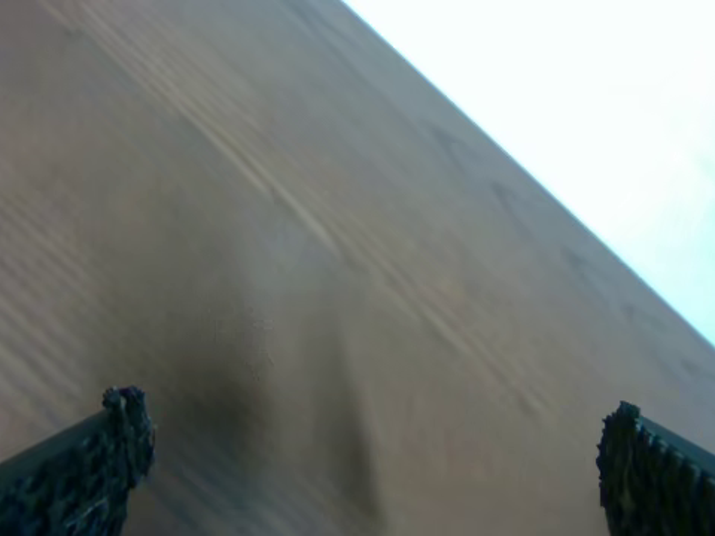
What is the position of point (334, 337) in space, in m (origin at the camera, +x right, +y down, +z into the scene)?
(-0.013, 0.040, 0.282)

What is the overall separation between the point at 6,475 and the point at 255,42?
40.8 centimetres

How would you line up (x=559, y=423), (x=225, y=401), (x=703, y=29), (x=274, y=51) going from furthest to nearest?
(x=703, y=29) > (x=274, y=51) > (x=559, y=423) > (x=225, y=401)

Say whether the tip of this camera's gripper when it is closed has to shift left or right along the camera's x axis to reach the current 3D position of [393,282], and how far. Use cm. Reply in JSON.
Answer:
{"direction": "right", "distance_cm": 2.4}

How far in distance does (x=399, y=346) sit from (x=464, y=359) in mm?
56

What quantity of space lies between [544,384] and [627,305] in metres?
0.243

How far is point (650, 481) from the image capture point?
0.080m

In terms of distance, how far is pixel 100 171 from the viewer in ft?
0.843

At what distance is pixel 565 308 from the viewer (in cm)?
45.4

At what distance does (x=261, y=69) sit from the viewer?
15.52 inches

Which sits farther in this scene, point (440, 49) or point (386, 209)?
point (440, 49)

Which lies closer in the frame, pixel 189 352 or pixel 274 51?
pixel 189 352

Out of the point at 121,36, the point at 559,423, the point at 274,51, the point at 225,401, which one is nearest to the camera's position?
the point at 225,401

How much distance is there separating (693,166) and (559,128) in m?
0.153

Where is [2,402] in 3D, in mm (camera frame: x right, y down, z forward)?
(-130, 49, 180)

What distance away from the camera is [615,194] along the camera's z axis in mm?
575

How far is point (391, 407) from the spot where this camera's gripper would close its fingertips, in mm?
188

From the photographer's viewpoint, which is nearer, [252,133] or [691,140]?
[252,133]

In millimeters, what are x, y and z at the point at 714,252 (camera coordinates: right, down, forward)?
(434, -19, 569)

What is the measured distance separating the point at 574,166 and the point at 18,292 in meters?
0.565

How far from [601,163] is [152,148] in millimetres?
497

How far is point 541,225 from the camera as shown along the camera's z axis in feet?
1.739

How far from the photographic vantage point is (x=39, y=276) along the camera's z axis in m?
0.212

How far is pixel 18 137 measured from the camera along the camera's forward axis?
9.50 inches

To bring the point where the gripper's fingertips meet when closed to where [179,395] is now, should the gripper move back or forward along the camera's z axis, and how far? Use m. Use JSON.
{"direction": "forward", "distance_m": 0.121}

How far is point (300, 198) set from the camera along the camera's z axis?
1.089ft

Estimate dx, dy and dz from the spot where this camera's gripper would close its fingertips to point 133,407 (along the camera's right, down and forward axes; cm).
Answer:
(-4.7, -0.6, 0.4)
